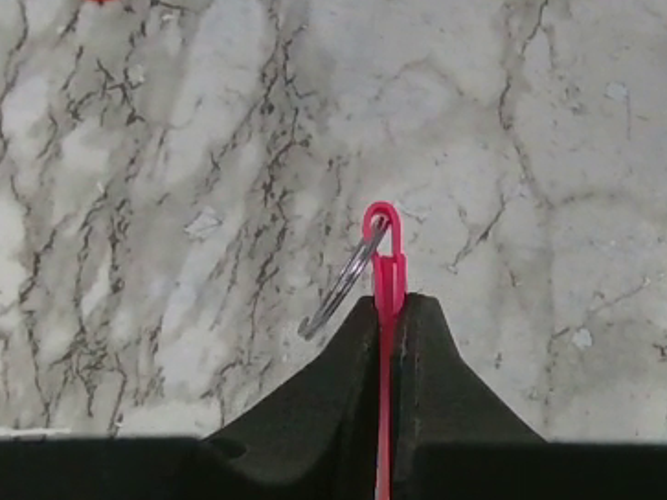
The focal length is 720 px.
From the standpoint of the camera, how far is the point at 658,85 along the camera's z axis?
0.227m

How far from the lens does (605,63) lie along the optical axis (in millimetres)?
230

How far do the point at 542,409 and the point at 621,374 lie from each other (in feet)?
0.088

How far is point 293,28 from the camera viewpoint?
0.797ft

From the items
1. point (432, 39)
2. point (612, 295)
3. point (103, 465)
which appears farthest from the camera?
point (432, 39)

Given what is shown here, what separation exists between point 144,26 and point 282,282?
0.099 metres

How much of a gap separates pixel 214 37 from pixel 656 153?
152mm

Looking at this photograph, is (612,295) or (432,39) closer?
(612,295)

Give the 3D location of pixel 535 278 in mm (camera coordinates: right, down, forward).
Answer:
(63, 9, 220)

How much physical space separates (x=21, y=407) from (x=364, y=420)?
0.575 feet

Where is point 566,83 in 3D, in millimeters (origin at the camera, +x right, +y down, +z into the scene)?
(77, -55, 230)

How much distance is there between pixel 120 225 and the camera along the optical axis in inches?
9.31

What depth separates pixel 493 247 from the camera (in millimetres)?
223

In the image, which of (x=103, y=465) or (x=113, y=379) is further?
(x=113, y=379)

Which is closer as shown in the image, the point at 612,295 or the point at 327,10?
the point at 612,295

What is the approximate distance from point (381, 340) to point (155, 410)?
127 mm

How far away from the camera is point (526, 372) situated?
21.6 centimetres

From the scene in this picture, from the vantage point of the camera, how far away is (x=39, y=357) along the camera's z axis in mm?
232

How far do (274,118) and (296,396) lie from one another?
157mm

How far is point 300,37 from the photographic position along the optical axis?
24.2 centimetres

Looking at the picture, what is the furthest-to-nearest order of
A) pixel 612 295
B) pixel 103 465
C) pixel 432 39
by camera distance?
pixel 432 39
pixel 612 295
pixel 103 465

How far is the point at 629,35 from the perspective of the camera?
9.10 inches

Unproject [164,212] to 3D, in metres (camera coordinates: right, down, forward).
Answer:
(-0.053, -0.012, 0.236)
